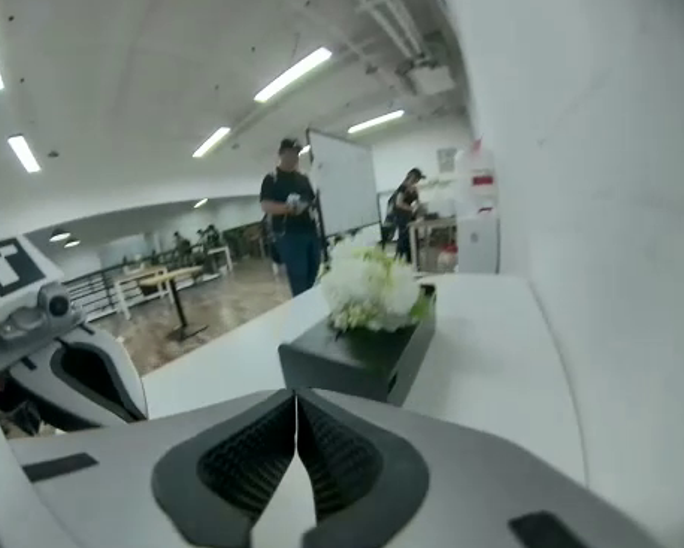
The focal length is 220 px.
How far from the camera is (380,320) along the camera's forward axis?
0.910 ft

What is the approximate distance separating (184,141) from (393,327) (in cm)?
566.9

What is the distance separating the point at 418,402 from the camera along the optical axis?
0.245m

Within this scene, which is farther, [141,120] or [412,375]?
[141,120]

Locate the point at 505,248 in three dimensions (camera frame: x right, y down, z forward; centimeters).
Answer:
(102.9, -15.9, 131.4)

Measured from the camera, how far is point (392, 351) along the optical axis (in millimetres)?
230

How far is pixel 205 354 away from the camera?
379 mm

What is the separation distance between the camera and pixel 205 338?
217.9 centimetres

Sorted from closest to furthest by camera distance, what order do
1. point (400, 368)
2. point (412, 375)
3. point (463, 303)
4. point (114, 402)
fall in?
1. point (114, 402)
2. point (400, 368)
3. point (412, 375)
4. point (463, 303)

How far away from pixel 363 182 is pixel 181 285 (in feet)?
14.700

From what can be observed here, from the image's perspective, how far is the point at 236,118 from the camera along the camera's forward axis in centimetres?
362.9

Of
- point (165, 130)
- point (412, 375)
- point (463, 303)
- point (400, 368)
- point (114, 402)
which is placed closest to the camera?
point (114, 402)

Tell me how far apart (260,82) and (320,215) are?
297.6cm

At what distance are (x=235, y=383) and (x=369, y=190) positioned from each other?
2.547 m

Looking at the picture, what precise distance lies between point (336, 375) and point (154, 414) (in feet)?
0.906

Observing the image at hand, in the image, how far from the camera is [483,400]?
228mm

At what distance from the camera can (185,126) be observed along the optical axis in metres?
3.252

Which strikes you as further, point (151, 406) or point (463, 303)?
point (463, 303)

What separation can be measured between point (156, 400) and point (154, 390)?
0.103 feet

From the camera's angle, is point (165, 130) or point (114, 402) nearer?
point (114, 402)

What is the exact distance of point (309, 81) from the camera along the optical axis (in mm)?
3103

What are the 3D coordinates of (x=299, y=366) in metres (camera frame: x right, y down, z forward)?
(-0.046, 0.107, 0.246)

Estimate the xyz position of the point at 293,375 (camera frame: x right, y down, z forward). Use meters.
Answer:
(-0.056, 0.125, 0.257)
